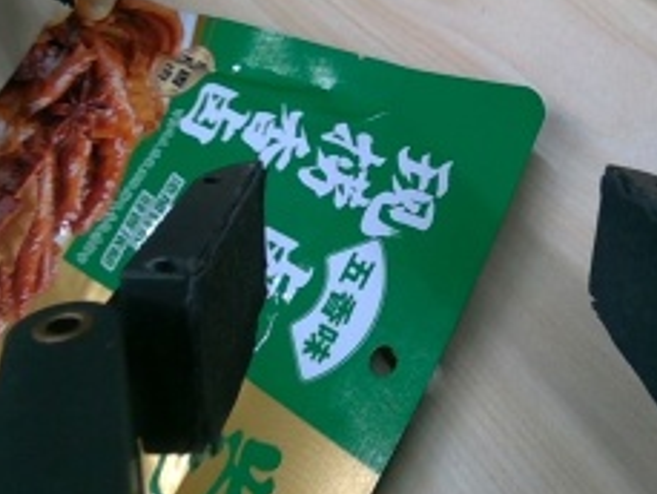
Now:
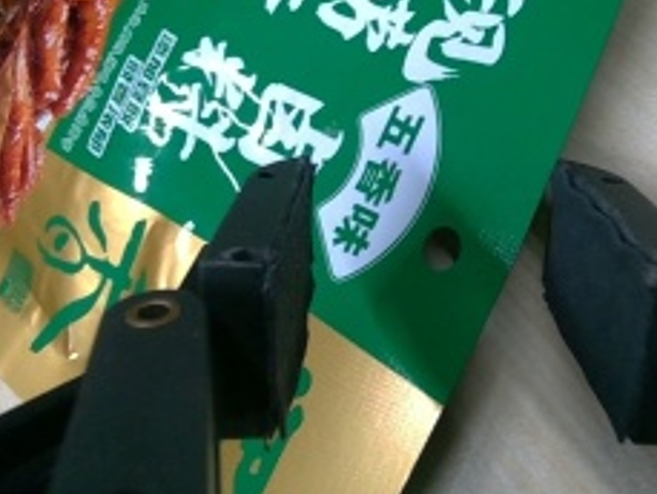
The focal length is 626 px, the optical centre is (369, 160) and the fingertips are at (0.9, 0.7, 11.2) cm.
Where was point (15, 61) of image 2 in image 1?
[40, 184]
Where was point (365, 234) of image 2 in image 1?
[327, 347]
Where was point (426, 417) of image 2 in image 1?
[367, 484]
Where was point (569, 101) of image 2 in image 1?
[475, 262]
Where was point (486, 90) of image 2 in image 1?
[420, 248]
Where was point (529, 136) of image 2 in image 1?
[448, 284]
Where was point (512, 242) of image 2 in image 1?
[432, 359]
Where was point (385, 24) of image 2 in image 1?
[349, 189]
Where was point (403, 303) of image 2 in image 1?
[353, 400]
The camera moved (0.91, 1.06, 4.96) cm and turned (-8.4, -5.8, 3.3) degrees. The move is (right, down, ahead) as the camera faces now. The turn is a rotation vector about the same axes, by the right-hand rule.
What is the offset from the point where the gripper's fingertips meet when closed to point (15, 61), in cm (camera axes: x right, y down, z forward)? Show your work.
Same point in image 1: (40, 184)
Lens distortion: small
Without the rotation = (40, 184) rotated by (8.4, 5.8, -3.3) degrees = (115, 109)
Disparity in x = 115 - 15 = 100 px
Pixels from centre = 115 - 369 = -254 px
Depth = (focal length · move right - pixels from centre · move ahead) / disparity = (626 · 0.91 - (-254) · 4.96) / 100 = (569.66 - (-1259.84)) / 100 = 1829.5 / 100 = 18.3 cm
Right of the camera = (x - centre x) · depth / focal length = (15 - 369) · 18.3 / 626 = -10.3 cm
Down from the camera = (y - centre y) · depth / focal length = (61 - 160) · 18.3 / 626 = -2.9 cm
Offset = (right, down, depth) - fingertips = (-10.3, -2.9, 18.3) - (0.9, 0.7, 11.2) = (-11.2, -3.6, 7.1) cm
Between the fingers? no
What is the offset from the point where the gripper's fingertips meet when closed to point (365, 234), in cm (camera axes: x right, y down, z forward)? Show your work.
Same point in image 1: (327, 347)
Lens distortion: small
Without the rotation = (327, 347) rotated by (8.4, 5.8, -3.3) degrees = (399, 251)
Disparity in x = 399 - 365 = 34 px
Pixels from centre = 399 - 369 = 30 px
Depth = (focal length · move right - pixels from centre · move ahead) / disparity = (626 · 0.91 - 30 · 4.96) / 34 = (569.66 - 148.8) / 34 = 420.86 / 34 = 12.4 cm
Right of the camera = (x - centre x) · depth / focal length = (365 - 369) · 12.4 / 626 = -0.1 cm
Down from the camera = (y - centre y) · depth / focal length = (234 - 160) · 12.4 / 626 = 1.5 cm
Offset = (right, down, depth) - fingertips = (-0.1, 1.5, 12.4) - (0.9, 0.7, 11.2) = (-1.0, 0.8, 1.2) cm
Between the fingers? maybe
